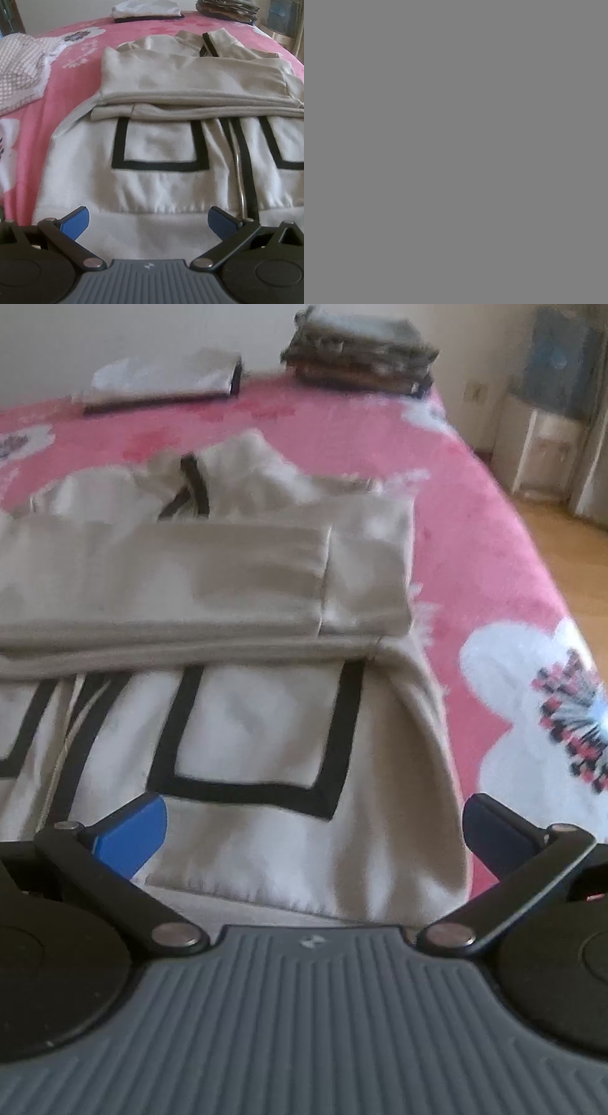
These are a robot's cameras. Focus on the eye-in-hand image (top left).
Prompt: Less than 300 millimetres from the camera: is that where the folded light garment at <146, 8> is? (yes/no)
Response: No.

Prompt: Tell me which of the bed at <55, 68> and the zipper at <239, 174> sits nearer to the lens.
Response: The zipper.

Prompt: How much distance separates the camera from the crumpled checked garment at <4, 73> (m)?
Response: 0.33 metres.

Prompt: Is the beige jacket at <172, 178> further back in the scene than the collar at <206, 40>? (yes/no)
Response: No.

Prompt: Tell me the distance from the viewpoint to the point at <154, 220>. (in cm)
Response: 18 centimetres.

